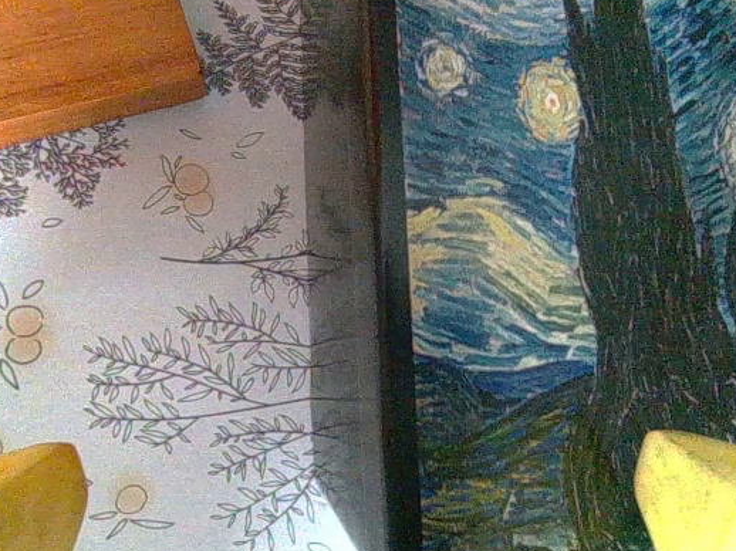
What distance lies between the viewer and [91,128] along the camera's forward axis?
0.524 feet

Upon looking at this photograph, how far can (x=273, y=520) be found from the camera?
0.545 ft

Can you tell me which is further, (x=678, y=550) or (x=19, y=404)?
(x=19, y=404)

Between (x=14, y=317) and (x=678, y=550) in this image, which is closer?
(x=678, y=550)

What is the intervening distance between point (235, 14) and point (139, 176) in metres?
0.061

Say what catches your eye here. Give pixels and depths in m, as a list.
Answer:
- table (103, 291): 0.158 m

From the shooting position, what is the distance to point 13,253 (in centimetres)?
15.2

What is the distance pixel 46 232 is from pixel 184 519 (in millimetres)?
92

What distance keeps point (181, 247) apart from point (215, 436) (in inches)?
2.25

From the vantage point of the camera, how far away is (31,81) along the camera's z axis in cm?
14.1

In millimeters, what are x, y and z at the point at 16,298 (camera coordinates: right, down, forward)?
(-99, 7, 152)

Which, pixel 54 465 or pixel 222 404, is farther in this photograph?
pixel 222 404

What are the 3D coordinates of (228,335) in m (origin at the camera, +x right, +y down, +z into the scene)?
(-0.042, 0.018, 0.166)

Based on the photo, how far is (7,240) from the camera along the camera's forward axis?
15.2cm

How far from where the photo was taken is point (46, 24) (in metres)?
0.142

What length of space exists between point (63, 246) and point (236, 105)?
0.219ft

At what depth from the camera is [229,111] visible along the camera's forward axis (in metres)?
0.171

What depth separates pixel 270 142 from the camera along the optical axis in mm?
174
